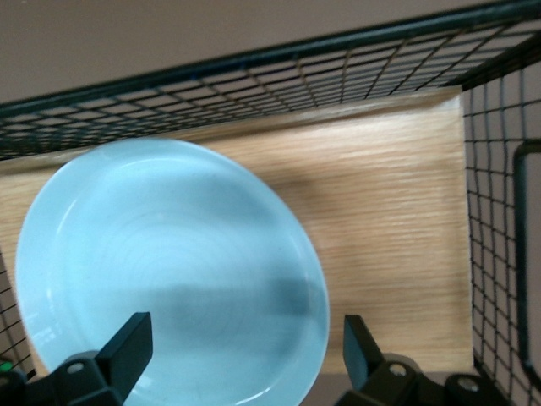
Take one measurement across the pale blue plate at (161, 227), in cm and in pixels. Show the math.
Actual span ≈ 17.9 cm
Opposite edges: (16, 272), (321, 272)
Span in the image = 321 - 16 = 305 px
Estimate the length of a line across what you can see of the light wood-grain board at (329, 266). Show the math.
Actual span ≈ 15.1 cm
Opposite edges: (312, 110), (341, 372)
Span in the image = √((341 - 312)² + (372 - 110)²) = 264 px
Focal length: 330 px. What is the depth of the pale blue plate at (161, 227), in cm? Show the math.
Depth = focal length · actual span / span in the image = 330 · 17.9 / 305 = 19.4 cm
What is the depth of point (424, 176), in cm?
16.6
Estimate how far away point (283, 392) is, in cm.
18.2
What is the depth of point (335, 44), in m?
0.076
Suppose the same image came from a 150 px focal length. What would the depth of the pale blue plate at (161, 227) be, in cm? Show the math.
Depth = focal length · actual span / span in the image = 150 · 17.9 / 305 = 8.8 cm
